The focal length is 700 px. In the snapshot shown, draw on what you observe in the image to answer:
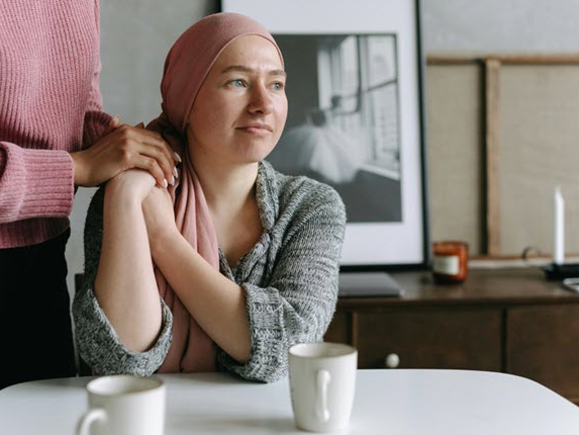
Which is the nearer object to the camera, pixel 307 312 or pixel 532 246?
pixel 307 312

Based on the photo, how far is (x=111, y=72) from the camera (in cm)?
204

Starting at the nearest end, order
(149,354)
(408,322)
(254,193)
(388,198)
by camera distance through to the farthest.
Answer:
(149,354) → (254,193) → (408,322) → (388,198)

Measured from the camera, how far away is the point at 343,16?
207 centimetres

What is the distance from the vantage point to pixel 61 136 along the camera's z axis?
1131 millimetres

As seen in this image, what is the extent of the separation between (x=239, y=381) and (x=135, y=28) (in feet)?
4.55

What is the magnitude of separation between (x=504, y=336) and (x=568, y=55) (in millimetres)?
942

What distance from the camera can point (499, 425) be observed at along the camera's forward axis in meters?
0.79

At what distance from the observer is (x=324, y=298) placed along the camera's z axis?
1.06m

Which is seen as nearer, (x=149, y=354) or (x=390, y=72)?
(x=149, y=354)

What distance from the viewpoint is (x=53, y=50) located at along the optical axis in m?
1.10

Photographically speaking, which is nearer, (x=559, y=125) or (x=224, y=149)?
(x=224, y=149)

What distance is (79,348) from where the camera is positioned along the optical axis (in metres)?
1.00

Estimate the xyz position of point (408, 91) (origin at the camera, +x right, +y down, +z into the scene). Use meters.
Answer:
(0.35, -0.37, 2.08)

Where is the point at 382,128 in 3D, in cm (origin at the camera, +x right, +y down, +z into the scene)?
(27, -26, 208)

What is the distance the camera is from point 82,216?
6.44ft

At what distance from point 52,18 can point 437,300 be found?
1.11 meters

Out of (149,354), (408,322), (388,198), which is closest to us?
(149,354)

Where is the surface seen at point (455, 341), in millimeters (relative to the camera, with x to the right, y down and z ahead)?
(417, 312, 1775)

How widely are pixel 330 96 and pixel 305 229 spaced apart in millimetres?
1017

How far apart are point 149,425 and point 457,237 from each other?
5.51ft

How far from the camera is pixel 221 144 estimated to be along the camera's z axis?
1.12 metres

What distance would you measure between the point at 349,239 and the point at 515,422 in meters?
1.29
